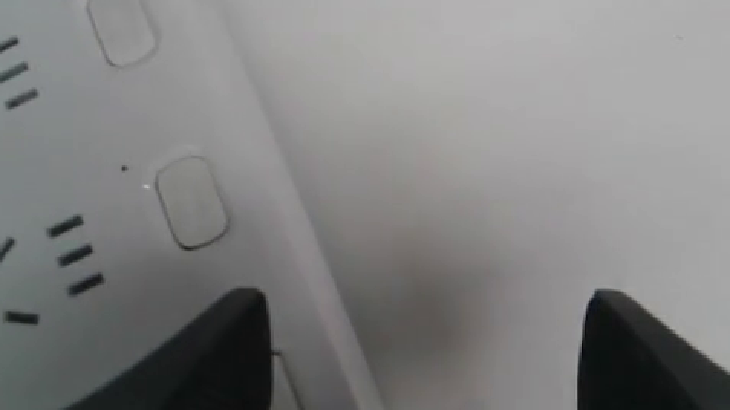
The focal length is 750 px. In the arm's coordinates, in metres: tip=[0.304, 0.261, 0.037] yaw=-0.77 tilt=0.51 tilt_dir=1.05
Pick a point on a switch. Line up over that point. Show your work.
Switch: at (187, 187)
Going straight down, the gripper lands at: (446, 353)
Gap right in the picture ≈ -0.051 m
Gap up in the picture ≈ 0.034 m
Picture right, in the arm's axes = (cos(yaw), sin(yaw)) = (cos(-0.77), sin(-0.77)) = (0.718, -0.696)
Picture up, in the arm's axes = (-sin(yaw), cos(yaw)) = (0.696, 0.718)
Move = gap right * picture right + gap up * picture up = -0.051 * (0.718, -0.696) + 0.034 * (0.696, 0.718) = (-0.013, 0.060) m
New position = tip + move = (0.304, 0.261) + (-0.013, 0.060) = (0.291, 0.321) m
Length of the move = sqrt((-0.013)^2 + 0.060^2) = 0.061 m
Lined up to begin with (within 0.02 m)? 0.061 >= 0.02, so no
